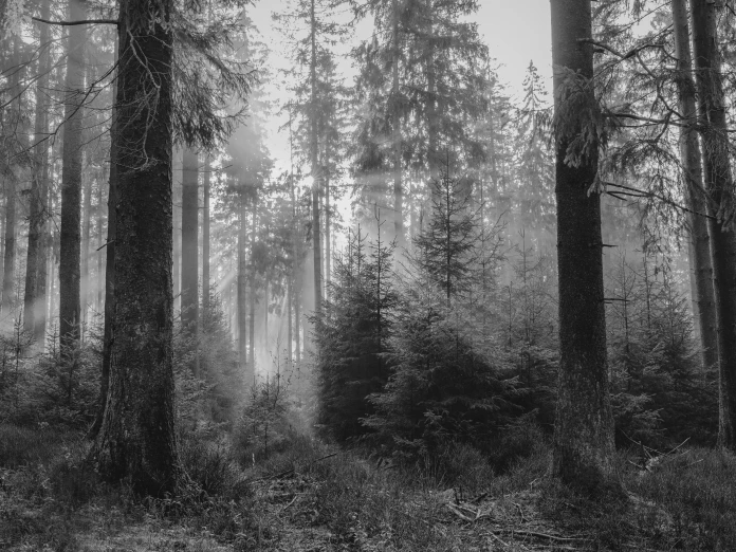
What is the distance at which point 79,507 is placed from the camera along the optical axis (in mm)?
4863

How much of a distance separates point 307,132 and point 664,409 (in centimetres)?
1676

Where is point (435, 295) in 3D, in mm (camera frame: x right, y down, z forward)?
(1308, 378, 9225)

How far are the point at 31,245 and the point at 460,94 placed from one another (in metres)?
15.4

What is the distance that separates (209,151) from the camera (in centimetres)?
847

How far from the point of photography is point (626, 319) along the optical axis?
9940 millimetres

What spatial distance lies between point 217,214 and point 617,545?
1008 inches

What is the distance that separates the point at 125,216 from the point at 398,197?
1209cm

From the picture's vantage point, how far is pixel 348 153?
17765 millimetres

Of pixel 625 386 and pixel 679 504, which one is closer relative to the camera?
pixel 679 504

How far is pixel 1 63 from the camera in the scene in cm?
1637

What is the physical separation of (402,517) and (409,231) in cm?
2567

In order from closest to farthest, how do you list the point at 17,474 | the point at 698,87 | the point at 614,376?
1. the point at 17,474
2. the point at 698,87
3. the point at 614,376

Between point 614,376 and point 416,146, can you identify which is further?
point 416,146

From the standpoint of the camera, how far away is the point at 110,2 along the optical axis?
29.9 ft

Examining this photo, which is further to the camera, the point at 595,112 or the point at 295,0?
the point at 295,0

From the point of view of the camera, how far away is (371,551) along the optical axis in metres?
4.40

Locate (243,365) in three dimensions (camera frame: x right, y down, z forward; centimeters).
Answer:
(-571, 410, 2179)

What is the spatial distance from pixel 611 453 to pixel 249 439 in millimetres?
6729

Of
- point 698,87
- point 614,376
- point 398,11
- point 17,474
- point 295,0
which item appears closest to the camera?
point 17,474

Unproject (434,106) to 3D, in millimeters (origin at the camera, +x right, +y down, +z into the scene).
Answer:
(2273, -5844, 16292)

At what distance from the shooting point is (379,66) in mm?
16763

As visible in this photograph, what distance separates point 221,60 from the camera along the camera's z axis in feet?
25.1
